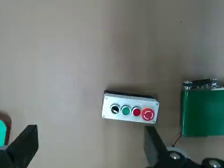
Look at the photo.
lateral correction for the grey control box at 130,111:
right
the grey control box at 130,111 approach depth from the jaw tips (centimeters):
37.9
